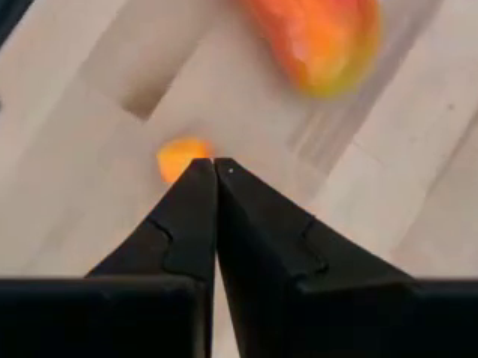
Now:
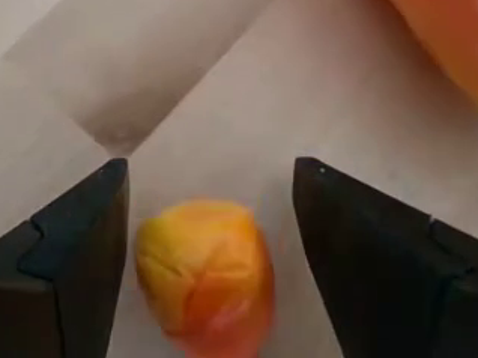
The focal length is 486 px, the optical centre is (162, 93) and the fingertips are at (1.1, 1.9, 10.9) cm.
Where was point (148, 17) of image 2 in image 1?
[147, 43]
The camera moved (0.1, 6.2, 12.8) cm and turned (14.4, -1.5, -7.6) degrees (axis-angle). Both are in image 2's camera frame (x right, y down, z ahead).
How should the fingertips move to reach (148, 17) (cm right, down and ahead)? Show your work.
In image 1: (147, 43)
Lens distortion: small
Corrected for the turn = (147, 43) rotated by (-14.4, 1.5, 7.6) degrees = (158, 165)
Shift in y = 165 - 17 = 148 px
Pixels from centre = 165 - 93 = 72 px
Depth = (focal length * move down - pixels from centre * move ahead) / shift = (486 * 6.2 - 72 * 12.8) / 148 = (3013.2 - 921.6) / 148 = 2091.6 / 148 = 14.1 cm
Right of the camera = (x - centre x) * depth / focal length = (148 - 162) * 14.1 / 486 = -0.4 cm
Down from the camera = (y - centre y) * depth / focal length = (17 - 93) * 14.1 / 486 = -2.2 cm
Offset = (right, down, depth) - fingertips = (-0.4, -2.2, 14.1) - (1.1, 1.9, 10.9) = (-1.5, -4.1, 3.2) cm
Between the fingers? no
